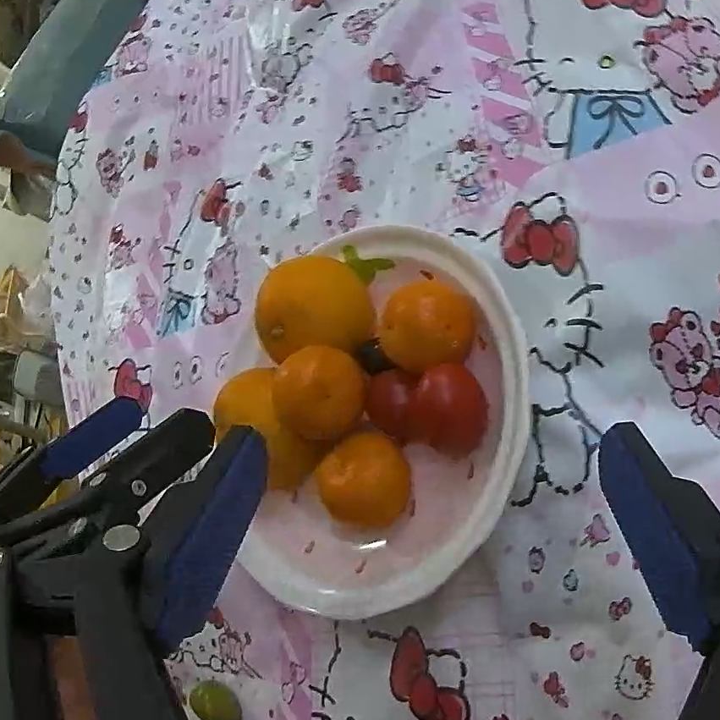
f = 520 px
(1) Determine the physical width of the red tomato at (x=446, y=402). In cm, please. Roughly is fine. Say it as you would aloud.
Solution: Three centimetres
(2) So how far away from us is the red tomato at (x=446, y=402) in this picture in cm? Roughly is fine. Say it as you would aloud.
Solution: Twenty-one centimetres
